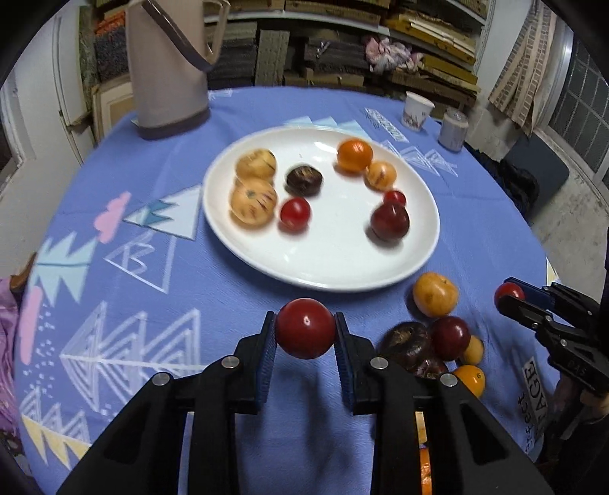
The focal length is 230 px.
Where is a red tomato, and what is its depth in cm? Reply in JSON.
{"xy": [305, 328], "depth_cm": 10.1}
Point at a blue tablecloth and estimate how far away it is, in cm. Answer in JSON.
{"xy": [114, 305], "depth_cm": 16.5}
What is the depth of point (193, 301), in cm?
18.1
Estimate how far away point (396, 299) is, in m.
0.205
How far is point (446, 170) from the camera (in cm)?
36.7
